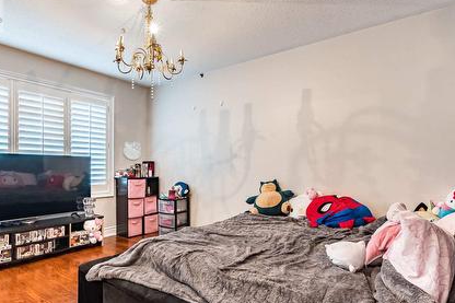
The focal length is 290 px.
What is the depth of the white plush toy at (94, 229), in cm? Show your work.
Opposite edges: (94, 218), (94, 243)
Real size ≈ 34.1 cm
Size in the image = 243 − 218 = 25 px
Depth = focal length × real size ÷ size in the image = 290 × 34.1 ÷ 25 = 395.6 cm
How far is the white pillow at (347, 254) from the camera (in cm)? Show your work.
Opposite edges: (325, 252), (365, 252)
Real size ≈ 24.3 cm
Size in the image = 365 − 325 = 40 px
Depth = focal length × real size ÷ size in the image = 290 × 24.3 ÷ 40 = 176.2 cm
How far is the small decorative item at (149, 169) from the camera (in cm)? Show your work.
Opposite edges: (148, 160), (148, 177)
Real size ≈ 29.2 cm
Size in the image = 177 − 160 = 17 px
Depth = focal length × real size ÷ size in the image = 290 × 29.2 ÷ 17 = 498.1 cm
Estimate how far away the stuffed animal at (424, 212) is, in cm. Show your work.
Opposite edges: (413, 211), (436, 211)
Real size ≈ 20.0 cm
Size in the image = 436 − 413 = 23 px
Depth = focal length × real size ÷ size in the image = 290 × 20.0 ÷ 23 = 252.2 cm
